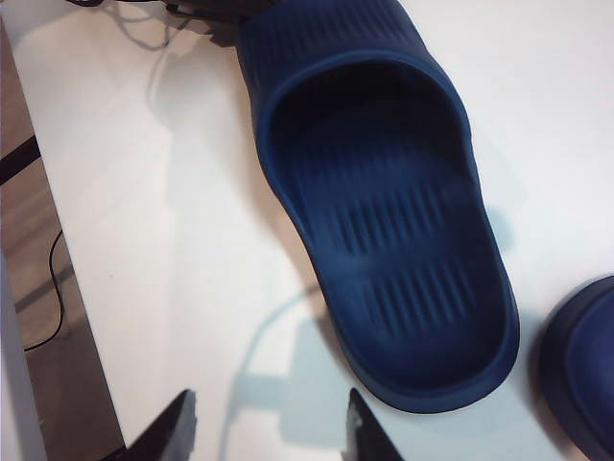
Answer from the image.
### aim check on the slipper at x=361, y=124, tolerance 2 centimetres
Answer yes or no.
No

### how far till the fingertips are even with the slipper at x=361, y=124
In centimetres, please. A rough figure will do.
18 centimetres

